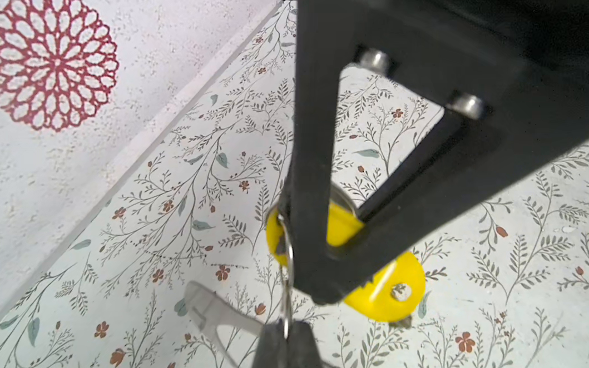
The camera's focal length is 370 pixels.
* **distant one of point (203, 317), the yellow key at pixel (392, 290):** Point (203, 317)
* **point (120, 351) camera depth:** 40.3 cm
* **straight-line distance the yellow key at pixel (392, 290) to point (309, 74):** 6.6 cm
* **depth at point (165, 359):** 38.6 cm
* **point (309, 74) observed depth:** 7.8 cm
